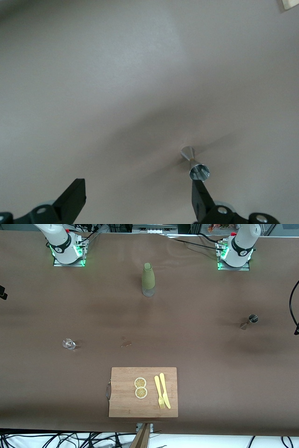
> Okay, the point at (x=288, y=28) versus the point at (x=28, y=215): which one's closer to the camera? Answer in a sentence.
For the point at (x=288, y=28) versus the point at (x=28, y=215), closer to the camera is the point at (x=28, y=215).
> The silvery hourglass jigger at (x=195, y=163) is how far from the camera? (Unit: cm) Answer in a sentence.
In this image, the depth of the silvery hourglass jigger at (x=195, y=163) is roughly 42.7 cm.
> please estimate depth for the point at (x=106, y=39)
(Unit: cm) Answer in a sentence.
From the lens, the point at (x=106, y=39) is about 44.6 cm away.
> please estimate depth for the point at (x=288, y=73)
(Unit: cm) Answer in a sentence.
Measured from the camera, the point at (x=288, y=73) is 49.2 cm away.
